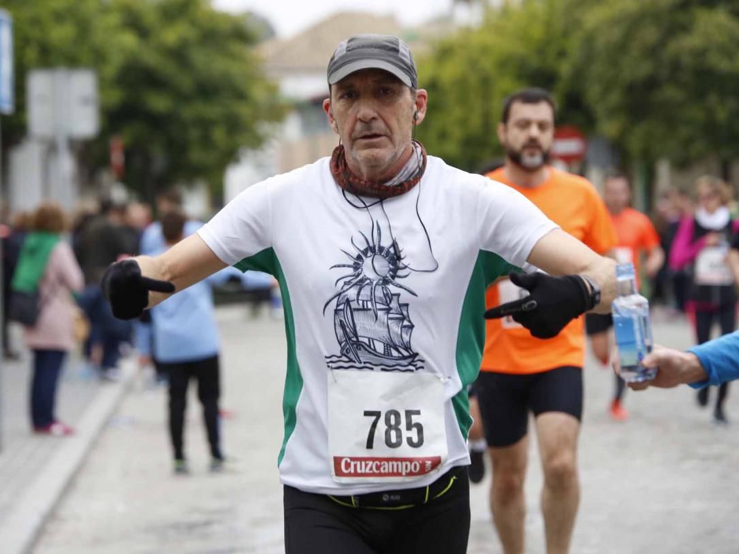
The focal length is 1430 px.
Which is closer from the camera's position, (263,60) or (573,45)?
(573,45)

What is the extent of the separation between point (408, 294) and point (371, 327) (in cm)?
13

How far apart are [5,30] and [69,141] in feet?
80.3

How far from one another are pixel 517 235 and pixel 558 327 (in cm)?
38

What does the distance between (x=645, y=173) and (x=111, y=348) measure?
1452 inches

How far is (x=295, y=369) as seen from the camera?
3.85 m

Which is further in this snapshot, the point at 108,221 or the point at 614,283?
the point at 108,221

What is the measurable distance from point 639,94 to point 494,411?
3182 cm

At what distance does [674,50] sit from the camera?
115 ft

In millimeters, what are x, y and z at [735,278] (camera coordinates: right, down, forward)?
(2073, 6, 8108)

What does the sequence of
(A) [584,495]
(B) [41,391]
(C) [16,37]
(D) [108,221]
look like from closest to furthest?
(A) [584,495], (B) [41,391], (D) [108,221], (C) [16,37]

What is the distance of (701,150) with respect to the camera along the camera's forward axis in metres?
35.3

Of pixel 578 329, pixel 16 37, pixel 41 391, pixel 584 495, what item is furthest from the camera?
pixel 16 37

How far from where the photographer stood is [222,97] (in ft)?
166

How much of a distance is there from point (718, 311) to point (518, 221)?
370 inches

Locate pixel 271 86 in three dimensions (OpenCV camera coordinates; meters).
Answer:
(-4.00, -7.76, 58.52)

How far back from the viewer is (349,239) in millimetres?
3760

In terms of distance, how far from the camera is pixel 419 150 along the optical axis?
3.92 meters

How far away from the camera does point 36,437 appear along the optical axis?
1144 cm

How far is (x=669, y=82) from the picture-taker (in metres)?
35.6

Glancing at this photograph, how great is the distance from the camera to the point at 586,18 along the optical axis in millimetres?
39036

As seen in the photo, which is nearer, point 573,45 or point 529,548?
point 529,548

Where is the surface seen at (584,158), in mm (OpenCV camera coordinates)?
(7726, -4255, 51622)
